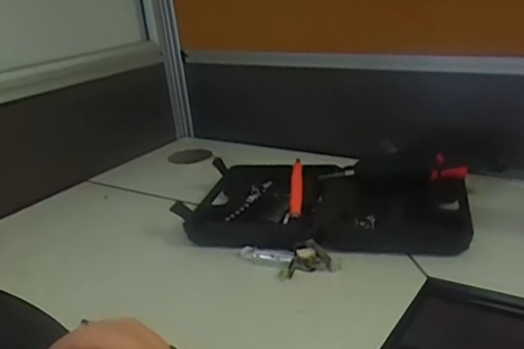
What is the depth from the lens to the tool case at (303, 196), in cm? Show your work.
Edge pixels: (170, 207), (469, 206)
Actual span parallel to the image plane ≈ 38.4 cm
Span in pixels = √((469 - 170)² + (207 - 206)²) = 299 px
Focal length ≈ 540 px
Depth = focal length × actual span / span in pixels = 540 × 38.4 / 299 = 69.4 cm
